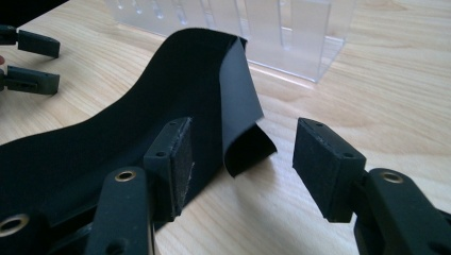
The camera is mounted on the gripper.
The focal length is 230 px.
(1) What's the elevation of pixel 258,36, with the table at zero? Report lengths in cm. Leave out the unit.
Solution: 3.2
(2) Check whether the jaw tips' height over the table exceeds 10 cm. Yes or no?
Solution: No.
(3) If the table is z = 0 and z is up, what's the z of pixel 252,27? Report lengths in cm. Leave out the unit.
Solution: 3.9
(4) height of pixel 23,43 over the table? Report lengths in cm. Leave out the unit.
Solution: 3.3
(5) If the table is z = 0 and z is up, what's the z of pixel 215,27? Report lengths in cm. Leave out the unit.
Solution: 3.1
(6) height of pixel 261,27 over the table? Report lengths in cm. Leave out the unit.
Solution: 4.1
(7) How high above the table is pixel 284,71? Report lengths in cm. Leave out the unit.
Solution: 0.0
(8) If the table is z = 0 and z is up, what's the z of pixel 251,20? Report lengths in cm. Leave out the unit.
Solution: 4.5
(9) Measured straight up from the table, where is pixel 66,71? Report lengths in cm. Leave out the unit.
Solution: 0.0
